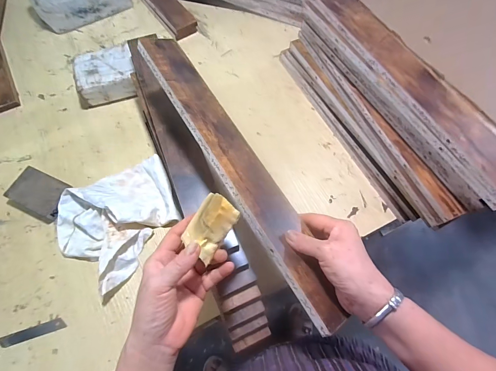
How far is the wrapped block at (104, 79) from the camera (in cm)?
65.1
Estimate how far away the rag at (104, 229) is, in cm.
52.7
